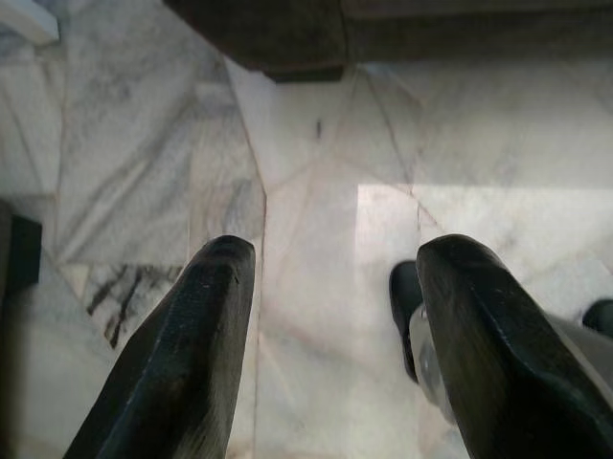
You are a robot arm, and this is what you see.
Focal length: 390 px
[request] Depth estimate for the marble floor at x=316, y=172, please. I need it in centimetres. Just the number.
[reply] 68.0
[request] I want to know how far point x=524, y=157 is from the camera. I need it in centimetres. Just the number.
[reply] 62.4
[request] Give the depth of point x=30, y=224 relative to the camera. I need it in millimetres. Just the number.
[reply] 751
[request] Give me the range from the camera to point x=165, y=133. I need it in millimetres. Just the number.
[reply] 727
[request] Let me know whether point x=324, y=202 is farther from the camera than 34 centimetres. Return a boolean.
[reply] True
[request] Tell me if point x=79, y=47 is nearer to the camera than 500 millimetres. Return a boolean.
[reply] False
